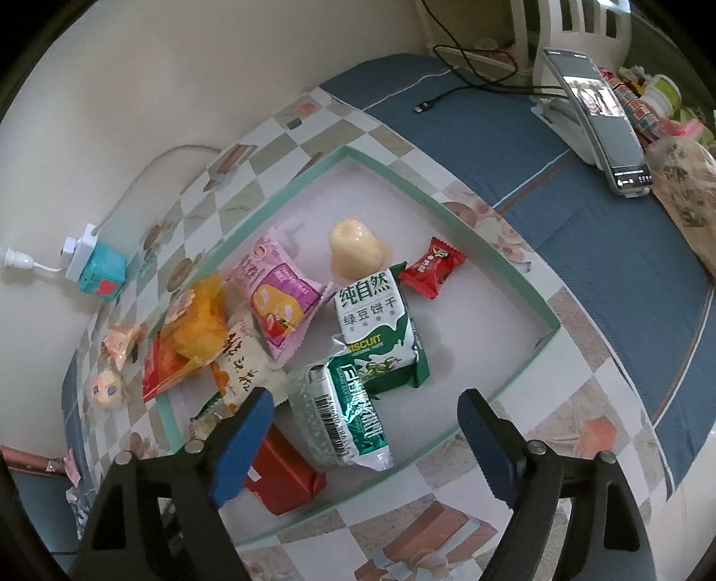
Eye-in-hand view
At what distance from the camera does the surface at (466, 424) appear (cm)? It's roughly 8.8cm from the lens.
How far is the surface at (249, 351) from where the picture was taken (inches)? About 7.6in.
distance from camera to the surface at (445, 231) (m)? 0.185m.
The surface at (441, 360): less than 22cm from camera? yep
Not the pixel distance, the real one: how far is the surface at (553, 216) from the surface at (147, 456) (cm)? About 49.6cm.
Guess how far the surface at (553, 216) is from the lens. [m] The camera is 0.170m from the surface at (553, 216).
